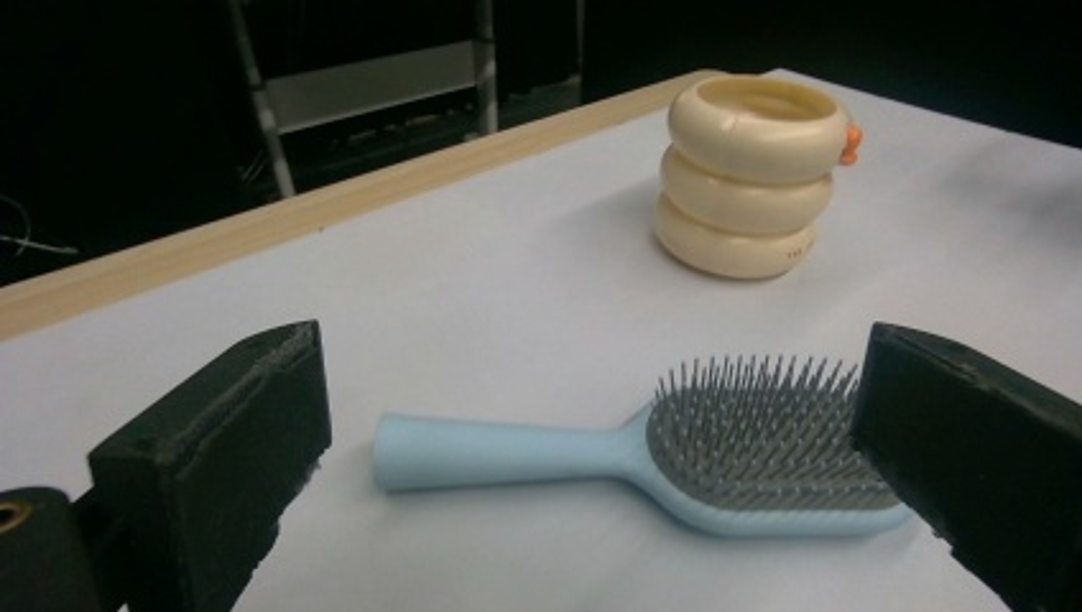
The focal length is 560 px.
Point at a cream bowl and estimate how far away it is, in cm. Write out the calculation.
Position in the image: (756, 126)
Endpoints: (669, 130), (848, 130)
Size in the image = 848 - 669 = 179 px
Actual size ≈ 9.4 cm
Depth = focal length × actual size / size in the image = 560 × 9.4 / 179 = 29.4 cm
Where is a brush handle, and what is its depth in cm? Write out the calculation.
Position in the image: (437, 452)
Endpoints: (376, 452), (623, 452)
Size in the image = 623 - 376 = 247 px
Actual size ≈ 9.9 cm
Depth = focal length × actual size / size in the image = 560 × 9.9 / 247 = 22.4 cm
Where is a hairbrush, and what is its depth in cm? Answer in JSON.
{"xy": [733, 450], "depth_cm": 21.6}
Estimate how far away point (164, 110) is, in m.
1.22
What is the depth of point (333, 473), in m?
0.23
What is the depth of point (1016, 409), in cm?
6.6
